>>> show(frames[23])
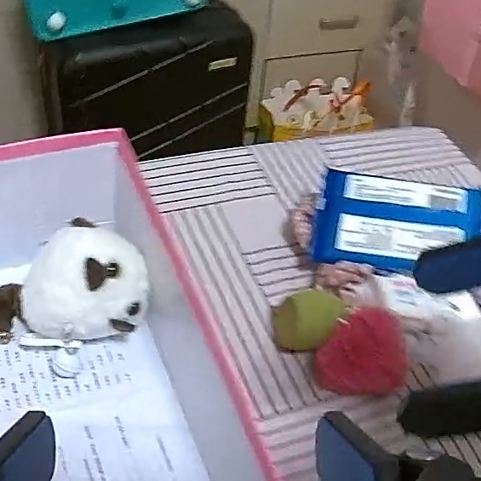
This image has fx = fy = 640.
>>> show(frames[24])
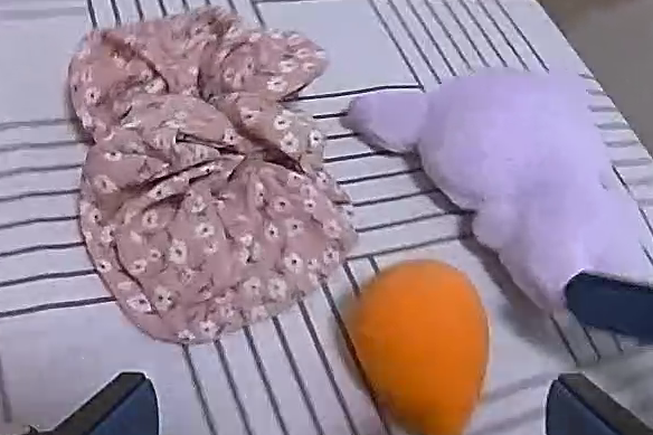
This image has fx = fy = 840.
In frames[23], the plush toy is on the left.
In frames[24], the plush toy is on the right.
